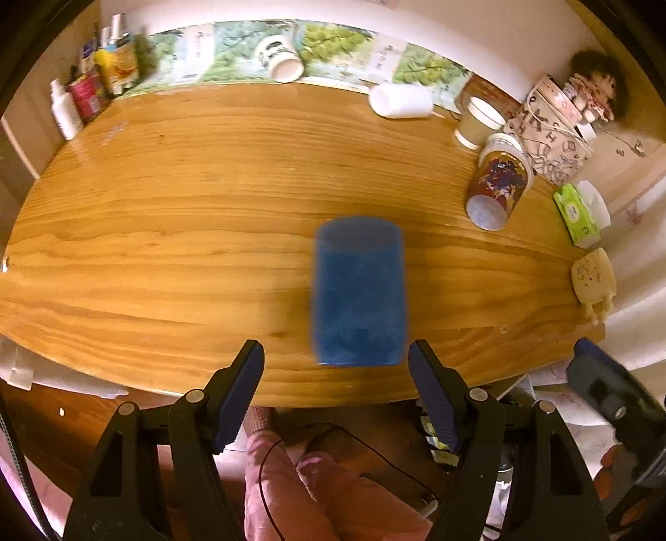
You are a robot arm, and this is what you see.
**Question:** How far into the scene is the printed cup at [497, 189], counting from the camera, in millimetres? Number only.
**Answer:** 248

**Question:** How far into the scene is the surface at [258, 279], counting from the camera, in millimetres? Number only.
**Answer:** 207

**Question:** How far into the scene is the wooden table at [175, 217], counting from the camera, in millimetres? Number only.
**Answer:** 209

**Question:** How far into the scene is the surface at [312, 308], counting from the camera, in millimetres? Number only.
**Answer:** 208

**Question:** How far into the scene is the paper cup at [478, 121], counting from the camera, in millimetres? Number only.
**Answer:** 312

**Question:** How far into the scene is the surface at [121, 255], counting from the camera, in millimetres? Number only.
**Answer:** 183

